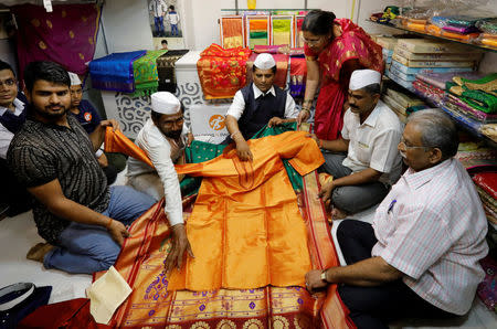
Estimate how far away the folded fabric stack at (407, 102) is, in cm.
235.5
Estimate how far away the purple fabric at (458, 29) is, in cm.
168.7
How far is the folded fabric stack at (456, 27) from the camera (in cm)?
176.0
